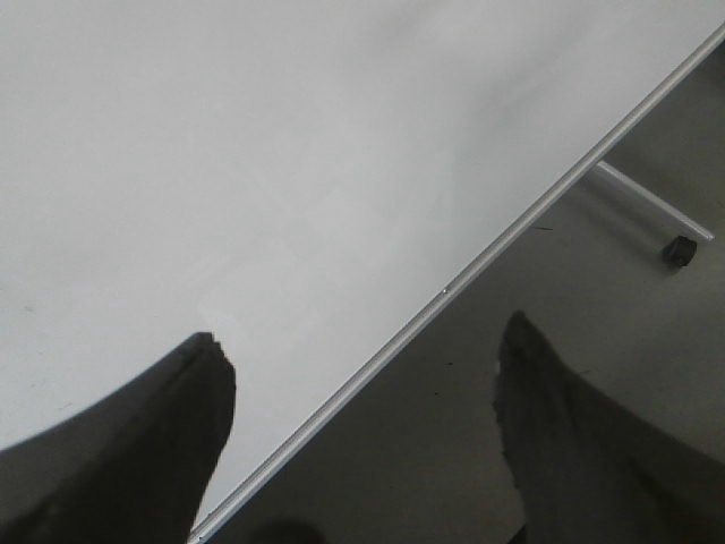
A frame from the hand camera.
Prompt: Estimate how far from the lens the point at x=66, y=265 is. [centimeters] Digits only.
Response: 32.2

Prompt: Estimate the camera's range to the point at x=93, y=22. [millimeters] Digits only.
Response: 292

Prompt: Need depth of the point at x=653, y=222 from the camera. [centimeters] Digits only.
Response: 127.5

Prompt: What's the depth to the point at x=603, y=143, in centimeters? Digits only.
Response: 54.9

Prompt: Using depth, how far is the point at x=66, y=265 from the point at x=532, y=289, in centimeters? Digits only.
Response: 106.1

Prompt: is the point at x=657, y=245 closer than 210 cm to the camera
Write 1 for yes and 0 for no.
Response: 1

